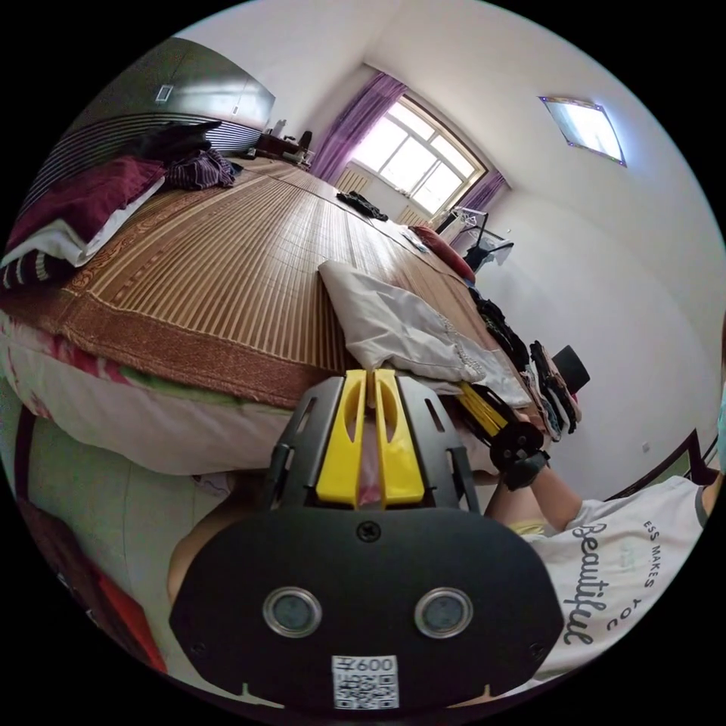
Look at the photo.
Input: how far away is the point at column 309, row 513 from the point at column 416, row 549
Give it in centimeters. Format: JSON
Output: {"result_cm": 3.1}
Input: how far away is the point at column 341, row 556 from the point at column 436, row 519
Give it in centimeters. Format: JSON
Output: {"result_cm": 2.8}
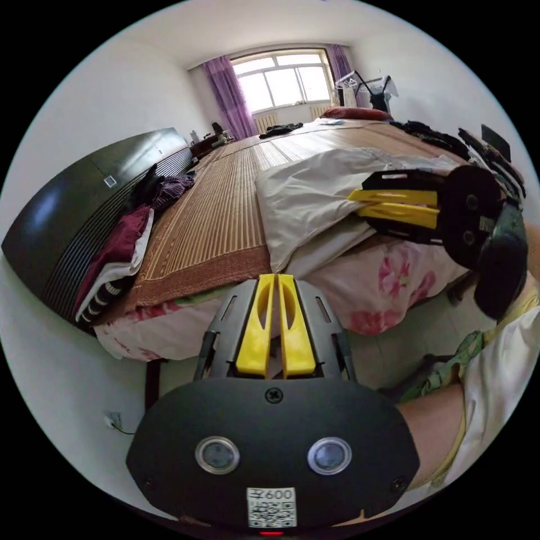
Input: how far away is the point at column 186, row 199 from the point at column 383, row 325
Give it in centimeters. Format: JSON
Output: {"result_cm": 104.5}
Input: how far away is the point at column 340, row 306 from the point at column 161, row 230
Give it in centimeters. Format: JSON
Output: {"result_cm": 79.5}
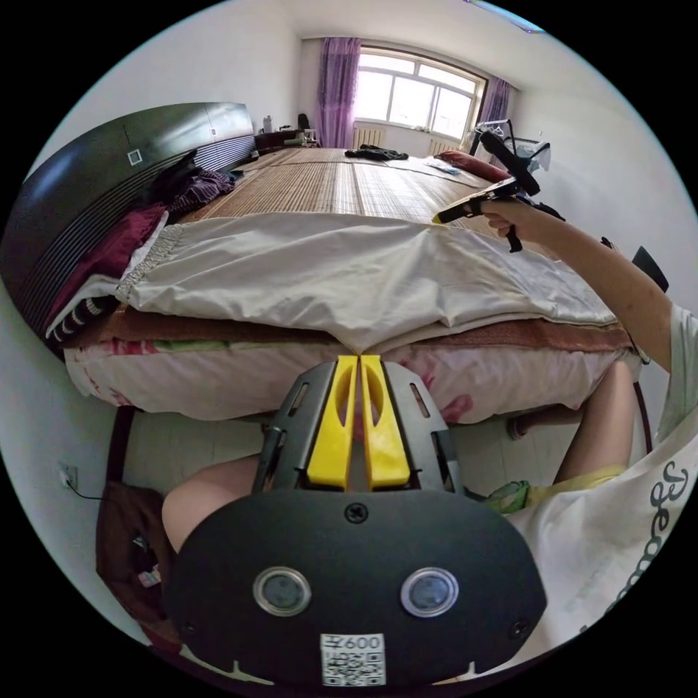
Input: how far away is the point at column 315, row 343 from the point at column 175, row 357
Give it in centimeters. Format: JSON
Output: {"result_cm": 29.3}
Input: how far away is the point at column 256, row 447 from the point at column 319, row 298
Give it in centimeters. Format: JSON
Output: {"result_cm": 93.7}
